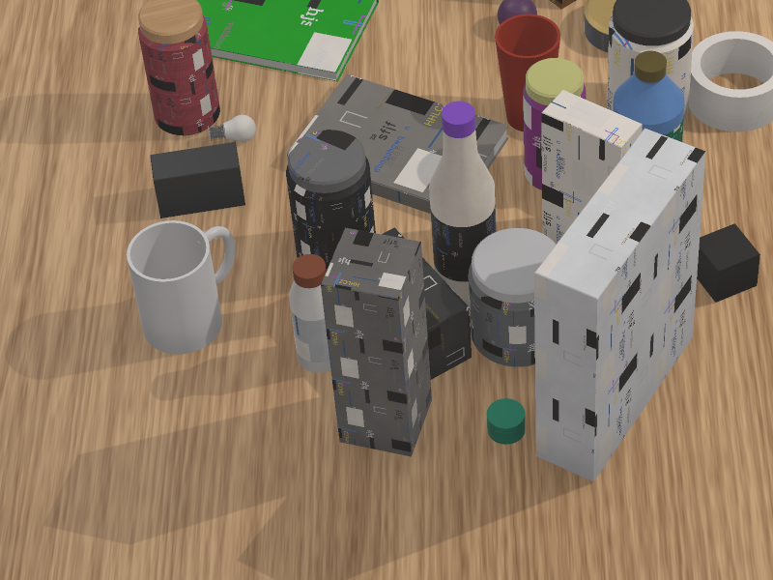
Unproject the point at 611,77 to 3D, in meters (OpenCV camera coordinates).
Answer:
(0.226, -0.213, 2.201)

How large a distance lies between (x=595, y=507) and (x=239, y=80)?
66.5 centimetres

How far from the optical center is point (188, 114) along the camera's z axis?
224.0cm

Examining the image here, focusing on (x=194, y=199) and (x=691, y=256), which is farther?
(x=194, y=199)

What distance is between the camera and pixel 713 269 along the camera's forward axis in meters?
2.051

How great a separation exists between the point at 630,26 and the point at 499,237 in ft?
0.922

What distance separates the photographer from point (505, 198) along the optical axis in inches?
85.94

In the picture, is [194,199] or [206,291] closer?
[206,291]

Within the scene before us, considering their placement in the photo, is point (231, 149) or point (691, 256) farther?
point (231, 149)

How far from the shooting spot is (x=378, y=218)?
7.134 feet

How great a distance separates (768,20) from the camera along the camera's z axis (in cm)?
233.4

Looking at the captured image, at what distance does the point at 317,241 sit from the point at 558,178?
235mm

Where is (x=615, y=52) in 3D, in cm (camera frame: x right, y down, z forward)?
(22.7, -23.5, 216.5)

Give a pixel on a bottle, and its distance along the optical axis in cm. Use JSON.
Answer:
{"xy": [309, 313], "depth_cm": 198.4}

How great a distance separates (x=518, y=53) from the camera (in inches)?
87.61

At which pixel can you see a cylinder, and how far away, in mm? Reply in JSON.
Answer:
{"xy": [505, 420], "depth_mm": 1967}

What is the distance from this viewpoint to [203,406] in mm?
2029

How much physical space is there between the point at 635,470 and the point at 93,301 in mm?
556

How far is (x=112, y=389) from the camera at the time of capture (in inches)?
80.66
